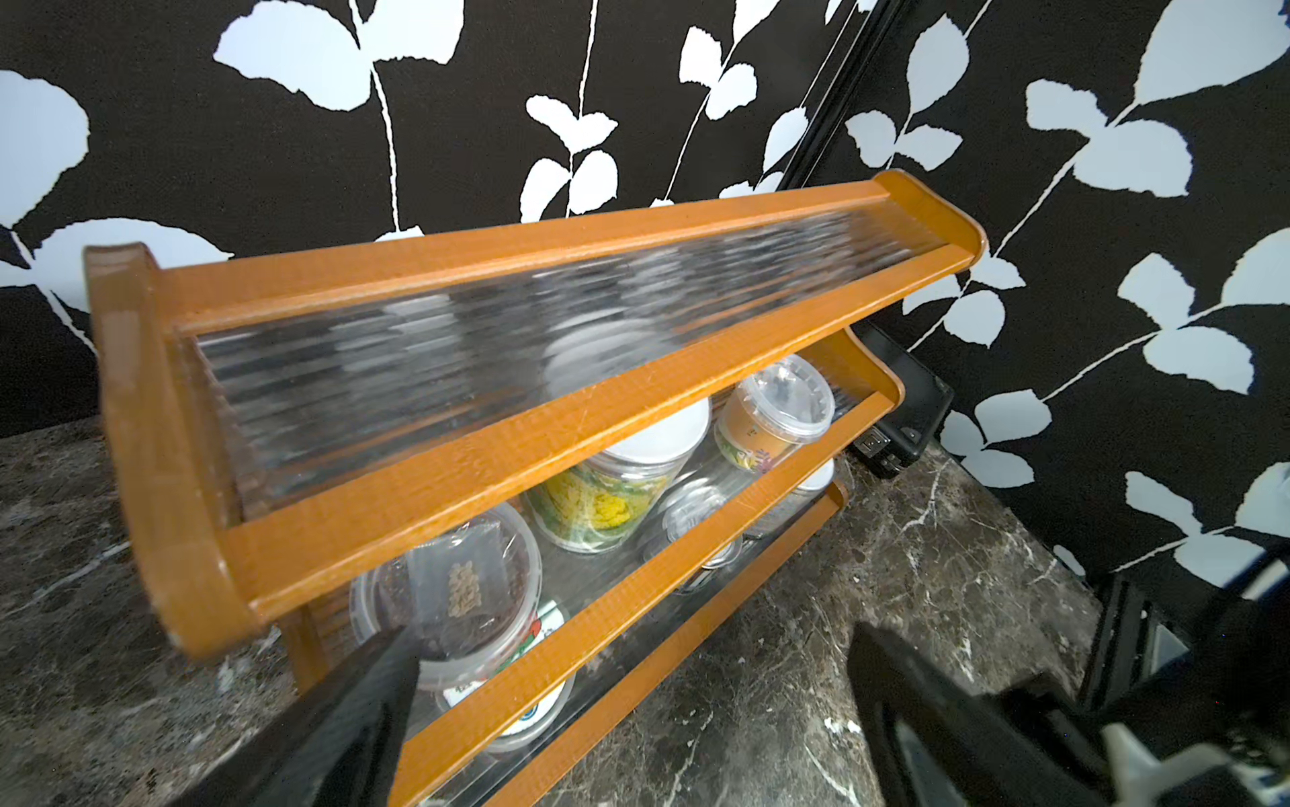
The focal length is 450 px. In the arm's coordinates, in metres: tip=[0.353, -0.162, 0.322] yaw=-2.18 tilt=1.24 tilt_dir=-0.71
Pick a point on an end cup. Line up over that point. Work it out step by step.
End cup: at (454, 594)
Going straight down, the gripper lands at: (511, 781)
Error right in the picture ~ -0.047 m
Error up in the picture ~ 0.039 m
Picture right, in the arm's axes = (cos(yaw), sin(yaw)) = (cos(-2.18), sin(-2.18)) = (-0.572, -0.820)
Picture up, in the arm's axes = (-sin(yaw), cos(yaw)) = (0.820, -0.572)
Move = error right * picture right + error up * picture up = -0.047 * (-0.572, -0.820) + 0.039 * (0.820, -0.572) = (0.059, 0.016) m
New position = tip + move = (0.353, -0.162) + (0.059, 0.016) = (0.412, -0.146) m
Length of the move = sqrt(0.059**2 + 0.016**2) = 0.061 m
Lined up before moving (within 0.02 m)? 0.061 >= 0.02, so no
